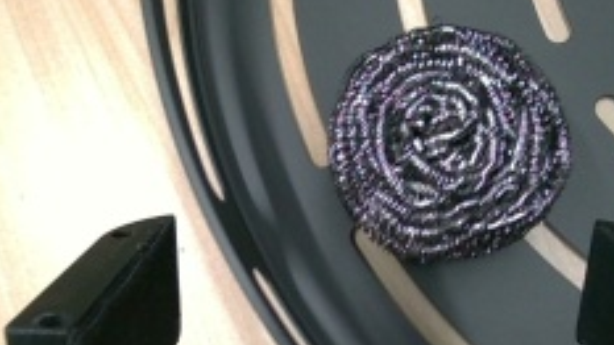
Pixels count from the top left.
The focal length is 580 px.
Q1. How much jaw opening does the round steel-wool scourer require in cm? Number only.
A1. 5.6

